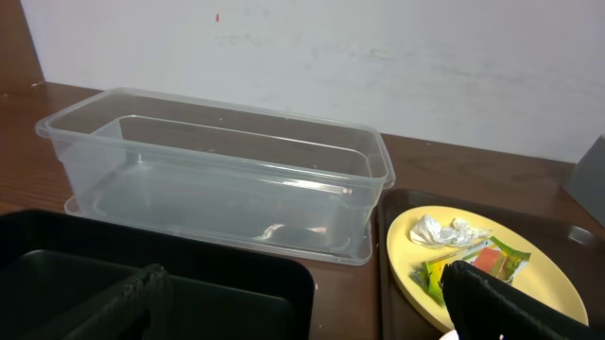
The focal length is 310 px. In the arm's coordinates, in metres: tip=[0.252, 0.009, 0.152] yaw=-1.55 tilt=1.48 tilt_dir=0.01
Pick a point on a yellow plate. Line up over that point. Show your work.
Yellow plate: pixel (558, 284)
Spot straight below the gripper: below the image
Gap right in the image ≈ 0.279 m
Gap up in the image ≈ 0.137 m
Image right, in the arm's axes = (cos(yaw), sin(yaw)) = (cos(-1.55), sin(-1.55)) = (0.021, -1.000)
Image up, in the arm's axes = (-sin(yaw), cos(yaw)) = (1.000, 0.021)
Move = gap right × image right + gap up × image up = 0.279 × (0.021, -1.000) + 0.137 × (1.000, 0.021) = (0.143, -0.276) m
Goal = tip + move = (0.252, 0.009) + (0.143, -0.276) = (0.395, -0.267) m
Length of the move = √(0.143² + (-0.276)²) = 0.311 m
Lined up before moving (within 0.02 m)? 0.311 ≥ 0.02, so no
